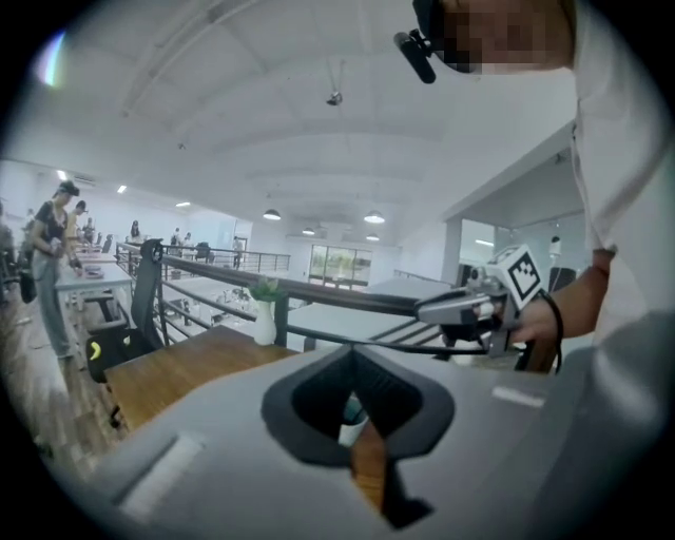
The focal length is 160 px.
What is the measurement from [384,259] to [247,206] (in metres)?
5.519

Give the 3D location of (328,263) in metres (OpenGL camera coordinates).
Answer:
(-0.572, 0.221, -6.591)

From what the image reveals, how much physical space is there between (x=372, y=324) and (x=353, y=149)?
381.8 centimetres

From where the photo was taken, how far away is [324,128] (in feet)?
8.638

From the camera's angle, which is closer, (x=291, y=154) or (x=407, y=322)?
(x=407, y=322)

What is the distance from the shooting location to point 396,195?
507.3 cm

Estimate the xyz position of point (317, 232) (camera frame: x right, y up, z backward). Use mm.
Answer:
(-1027, 1524, -6589)

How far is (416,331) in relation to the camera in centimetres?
227.3

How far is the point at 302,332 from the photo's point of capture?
72.6cm

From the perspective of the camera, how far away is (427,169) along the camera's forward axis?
3468mm

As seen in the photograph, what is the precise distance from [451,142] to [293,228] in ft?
21.137

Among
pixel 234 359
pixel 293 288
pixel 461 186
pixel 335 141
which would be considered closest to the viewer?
pixel 234 359

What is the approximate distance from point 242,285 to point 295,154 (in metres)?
4.201

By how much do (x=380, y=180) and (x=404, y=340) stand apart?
14.215 ft

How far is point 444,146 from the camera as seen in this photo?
236.6 centimetres

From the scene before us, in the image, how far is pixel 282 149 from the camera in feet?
10.900

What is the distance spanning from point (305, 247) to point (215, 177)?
4.197 metres

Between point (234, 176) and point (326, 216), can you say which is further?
point (326, 216)

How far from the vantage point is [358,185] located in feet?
15.722

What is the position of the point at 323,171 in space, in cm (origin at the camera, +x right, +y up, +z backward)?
(-56.4, 288.9, -427.5)

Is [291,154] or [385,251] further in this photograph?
[385,251]

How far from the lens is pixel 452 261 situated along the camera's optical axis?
3135 mm

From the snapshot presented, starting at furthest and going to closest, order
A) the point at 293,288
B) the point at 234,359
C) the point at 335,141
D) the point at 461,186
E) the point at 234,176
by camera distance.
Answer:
the point at 234,176 → the point at 335,141 → the point at 461,186 → the point at 293,288 → the point at 234,359
